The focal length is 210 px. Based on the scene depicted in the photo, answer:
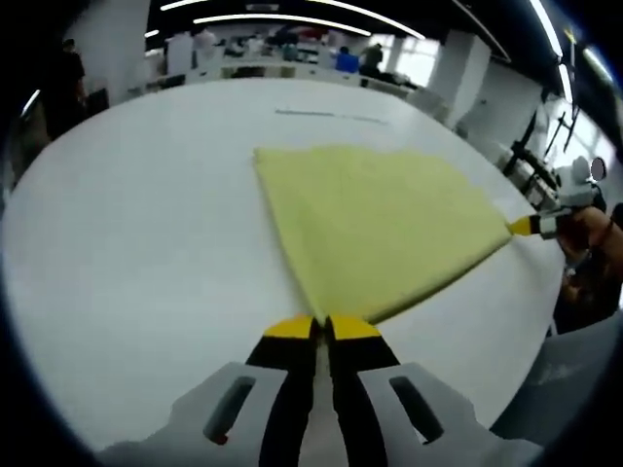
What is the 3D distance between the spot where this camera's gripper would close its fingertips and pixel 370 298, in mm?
38

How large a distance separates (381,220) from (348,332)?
0.122 metres

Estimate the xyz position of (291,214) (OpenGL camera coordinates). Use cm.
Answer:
(-2.4, 1.2, -17.4)

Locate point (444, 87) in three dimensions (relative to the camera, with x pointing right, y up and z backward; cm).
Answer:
(259.7, 293.6, -295.3)

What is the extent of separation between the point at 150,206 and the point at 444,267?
29.1 cm

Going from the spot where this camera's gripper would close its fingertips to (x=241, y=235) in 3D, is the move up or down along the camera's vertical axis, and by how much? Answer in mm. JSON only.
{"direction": "up", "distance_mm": 44}

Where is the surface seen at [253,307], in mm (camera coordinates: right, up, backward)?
(-42, -50, -120)

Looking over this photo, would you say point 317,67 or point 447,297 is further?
point 317,67

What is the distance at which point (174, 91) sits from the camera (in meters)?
0.541

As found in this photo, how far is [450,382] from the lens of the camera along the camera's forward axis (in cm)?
9.4

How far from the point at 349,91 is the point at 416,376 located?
92.8 centimetres

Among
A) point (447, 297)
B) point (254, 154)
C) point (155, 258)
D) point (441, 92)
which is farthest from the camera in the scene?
point (441, 92)

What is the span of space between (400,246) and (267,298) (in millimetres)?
117

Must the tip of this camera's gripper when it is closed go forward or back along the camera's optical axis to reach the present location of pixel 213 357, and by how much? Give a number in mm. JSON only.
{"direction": "back", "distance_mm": 32}

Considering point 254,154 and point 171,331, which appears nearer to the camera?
point 171,331

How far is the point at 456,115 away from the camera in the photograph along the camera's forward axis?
117.26 inches

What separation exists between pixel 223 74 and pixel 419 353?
2397 millimetres

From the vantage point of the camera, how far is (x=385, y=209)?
0.660ft

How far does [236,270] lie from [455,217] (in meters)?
0.248

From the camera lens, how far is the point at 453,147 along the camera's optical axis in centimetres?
48.5

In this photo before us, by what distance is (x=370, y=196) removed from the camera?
0.213 m

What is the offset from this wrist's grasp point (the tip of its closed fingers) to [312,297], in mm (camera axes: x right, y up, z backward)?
(-2, 6, -3)

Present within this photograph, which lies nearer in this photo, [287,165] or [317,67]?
[287,165]

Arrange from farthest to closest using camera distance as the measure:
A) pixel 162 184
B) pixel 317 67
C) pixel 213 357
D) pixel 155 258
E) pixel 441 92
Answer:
pixel 441 92 > pixel 317 67 > pixel 162 184 > pixel 155 258 > pixel 213 357

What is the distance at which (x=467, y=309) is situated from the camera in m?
0.139

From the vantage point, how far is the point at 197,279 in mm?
123

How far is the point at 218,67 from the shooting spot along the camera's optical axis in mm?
1387
